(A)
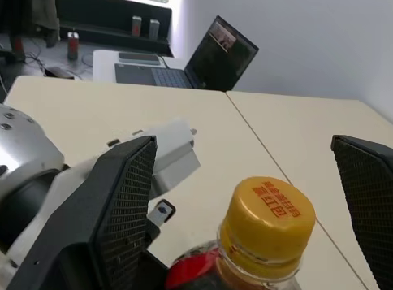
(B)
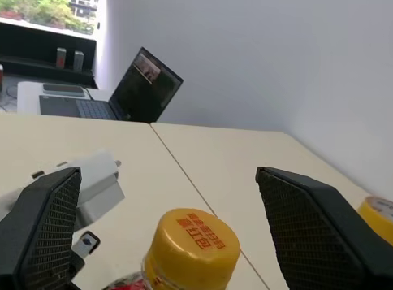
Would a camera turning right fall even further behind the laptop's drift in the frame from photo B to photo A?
no
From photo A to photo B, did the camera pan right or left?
right
